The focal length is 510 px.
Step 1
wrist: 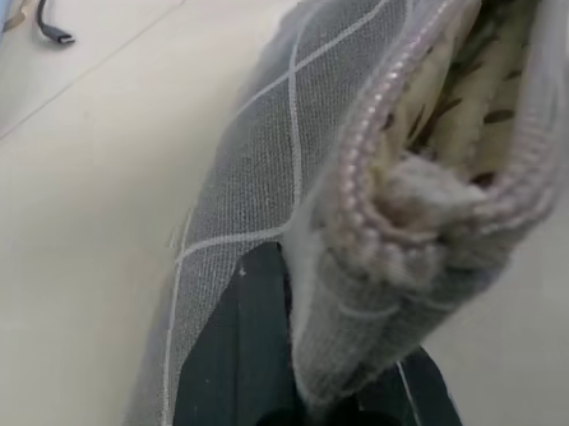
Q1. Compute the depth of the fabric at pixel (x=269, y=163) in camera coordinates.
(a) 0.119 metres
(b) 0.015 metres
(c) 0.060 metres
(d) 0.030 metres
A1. (a) 0.119 metres

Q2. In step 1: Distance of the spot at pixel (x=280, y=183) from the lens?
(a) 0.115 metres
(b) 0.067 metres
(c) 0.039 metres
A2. (a) 0.115 metres

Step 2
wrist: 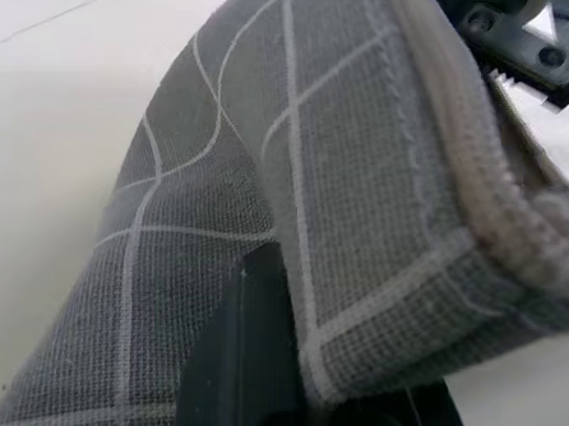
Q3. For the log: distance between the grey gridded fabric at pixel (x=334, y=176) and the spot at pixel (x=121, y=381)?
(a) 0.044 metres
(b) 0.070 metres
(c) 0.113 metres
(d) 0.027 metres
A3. (a) 0.044 metres

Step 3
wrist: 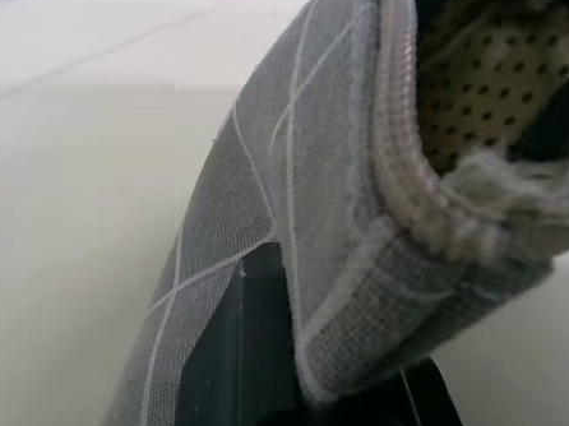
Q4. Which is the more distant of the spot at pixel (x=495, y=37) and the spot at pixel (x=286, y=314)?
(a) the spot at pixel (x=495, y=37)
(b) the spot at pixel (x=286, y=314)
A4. (a) the spot at pixel (x=495, y=37)

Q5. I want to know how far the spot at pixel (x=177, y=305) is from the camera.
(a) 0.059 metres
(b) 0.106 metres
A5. (b) 0.106 metres

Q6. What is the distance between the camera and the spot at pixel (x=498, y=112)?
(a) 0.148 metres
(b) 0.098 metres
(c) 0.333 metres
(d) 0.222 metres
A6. (a) 0.148 metres

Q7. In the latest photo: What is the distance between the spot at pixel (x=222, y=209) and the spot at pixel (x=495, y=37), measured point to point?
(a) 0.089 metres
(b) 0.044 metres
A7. (a) 0.089 metres

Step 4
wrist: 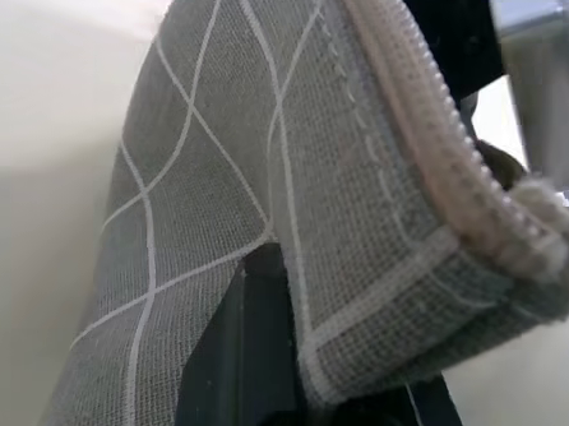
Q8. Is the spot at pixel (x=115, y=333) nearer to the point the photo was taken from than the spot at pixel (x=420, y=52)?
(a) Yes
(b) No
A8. (b) No

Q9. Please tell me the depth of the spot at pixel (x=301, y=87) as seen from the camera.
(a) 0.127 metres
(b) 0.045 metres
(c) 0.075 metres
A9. (c) 0.075 metres

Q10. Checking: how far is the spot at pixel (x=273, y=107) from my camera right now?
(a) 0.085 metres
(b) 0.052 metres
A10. (a) 0.085 metres

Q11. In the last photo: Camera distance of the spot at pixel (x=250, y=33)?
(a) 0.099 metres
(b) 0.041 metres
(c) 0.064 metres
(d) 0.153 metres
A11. (a) 0.099 metres

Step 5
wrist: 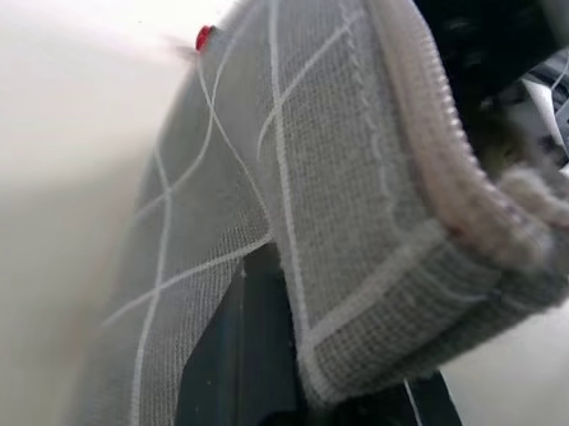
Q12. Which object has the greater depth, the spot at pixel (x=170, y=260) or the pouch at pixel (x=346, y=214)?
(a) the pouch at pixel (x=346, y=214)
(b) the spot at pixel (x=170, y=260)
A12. (b) the spot at pixel (x=170, y=260)

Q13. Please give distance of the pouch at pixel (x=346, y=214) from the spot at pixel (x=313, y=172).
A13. 0.011 metres

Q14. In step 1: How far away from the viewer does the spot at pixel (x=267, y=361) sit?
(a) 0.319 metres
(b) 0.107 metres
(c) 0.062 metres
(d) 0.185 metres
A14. (c) 0.062 metres

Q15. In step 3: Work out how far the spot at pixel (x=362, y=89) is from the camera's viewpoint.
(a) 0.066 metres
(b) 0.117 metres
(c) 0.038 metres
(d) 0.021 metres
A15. (a) 0.066 metres

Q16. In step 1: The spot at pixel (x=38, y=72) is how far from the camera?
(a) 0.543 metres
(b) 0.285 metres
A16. (b) 0.285 metres

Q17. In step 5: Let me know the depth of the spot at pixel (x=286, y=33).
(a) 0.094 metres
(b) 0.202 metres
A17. (a) 0.094 metres

